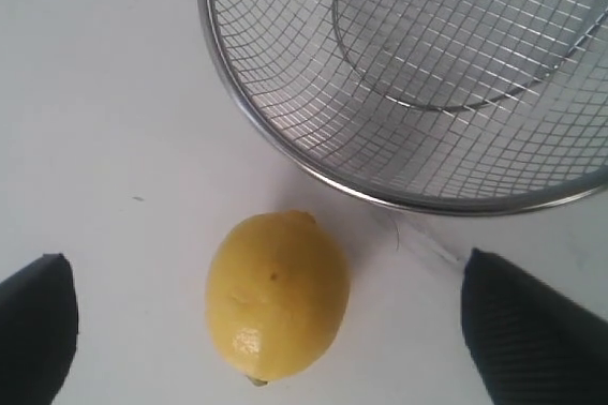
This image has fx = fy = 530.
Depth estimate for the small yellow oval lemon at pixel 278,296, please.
About 19.2cm.
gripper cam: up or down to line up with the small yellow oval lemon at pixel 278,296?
Down.
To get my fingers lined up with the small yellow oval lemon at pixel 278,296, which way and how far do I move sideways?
Right by 0.4cm.
